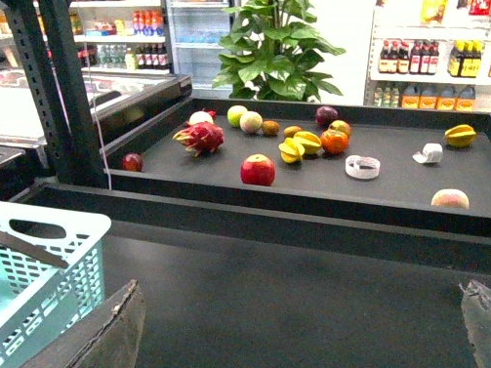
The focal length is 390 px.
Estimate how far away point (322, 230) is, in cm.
77.8
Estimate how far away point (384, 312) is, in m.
0.646
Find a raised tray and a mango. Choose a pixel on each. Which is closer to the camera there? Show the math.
Raised tray: pixel (388, 184), depth: about 105.5 cm
Mango: pixel (459, 136), depth: about 123.7 cm
Compare the depths: 105.5 < 123.7
Closer: raised tray
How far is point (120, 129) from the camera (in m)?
1.224
